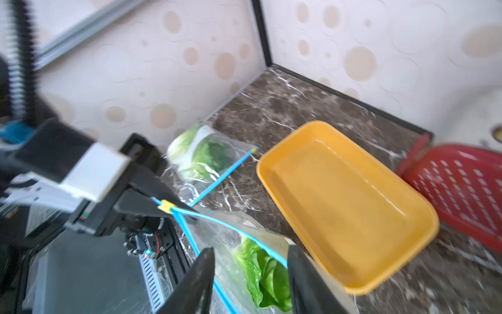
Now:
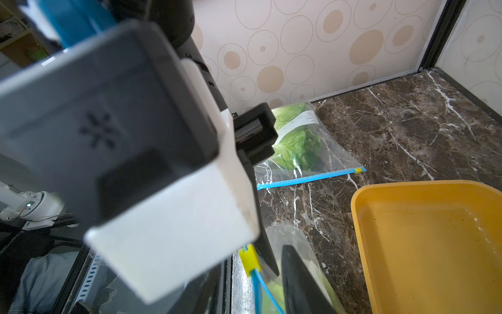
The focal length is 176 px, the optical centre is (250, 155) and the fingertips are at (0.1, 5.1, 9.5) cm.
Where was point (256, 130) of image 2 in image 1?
[138, 149]
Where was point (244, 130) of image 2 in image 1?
[131, 153]
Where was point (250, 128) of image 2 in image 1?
[133, 150]
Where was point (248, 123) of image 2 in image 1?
[129, 148]
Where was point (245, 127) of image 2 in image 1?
[130, 151]
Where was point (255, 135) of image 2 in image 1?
[141, 153]
